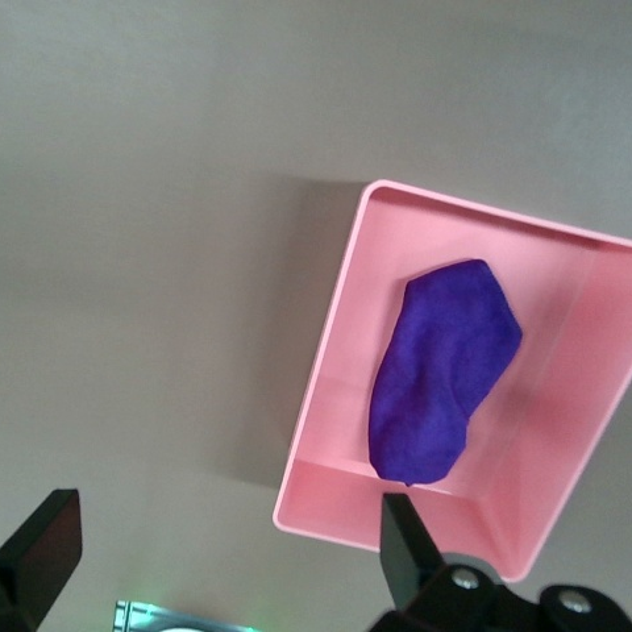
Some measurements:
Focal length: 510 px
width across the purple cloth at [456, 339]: 10.9 cm.
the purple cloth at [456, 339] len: 23.0 cm.
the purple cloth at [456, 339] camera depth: 47.1 cm.
